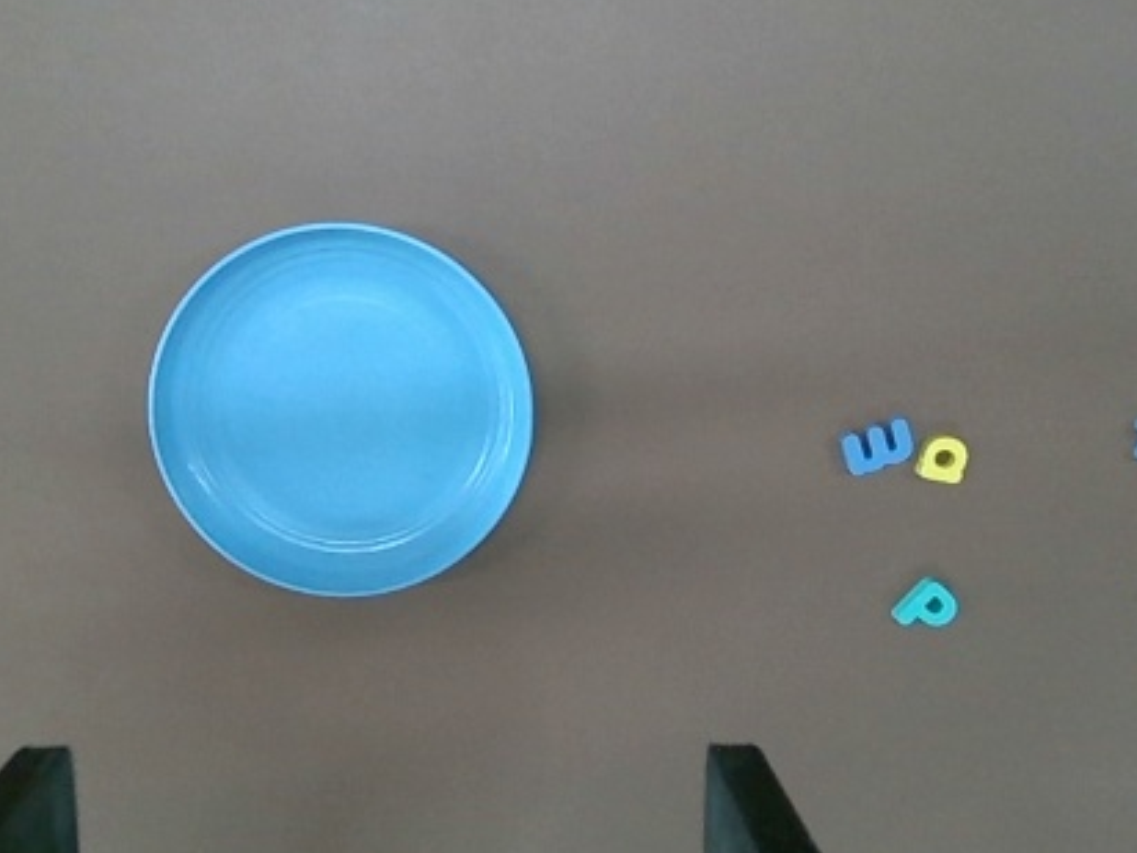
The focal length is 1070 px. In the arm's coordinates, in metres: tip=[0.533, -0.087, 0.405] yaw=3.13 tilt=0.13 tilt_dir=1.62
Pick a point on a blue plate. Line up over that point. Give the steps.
Blue plate: pixel (338, 407)
Spot straight below the gripper: (435, 318)
Offset right in the image ~ -0.053 m
Offset up in the image ~ -0.047 m
Image right, in the arm's axes = (cos(yaw), sin(yaw)) = (cos(3.13), sin(3.13)) = (-1.000, 0.012)
Image up, in the arm's axes = (-sin(yaw), cos(yaw)) = (-0.012, -1.000)
Move = offset right * image right + offset up * image up = -0.053 * (-1.000, 0.012) + (-0.047) * (-0.012, -1.000) = (0.054, 0.046) m
Goal = tip + move = (0.533, -0.087) + (0.054, 0.046) = (0.587, -0.041) m
Length of the move = sqrt(0.054**2 + 0.046**2) = 0.071 m
Lined up before moving (within 0.02 m)? 0.071 >= 0.02, so no
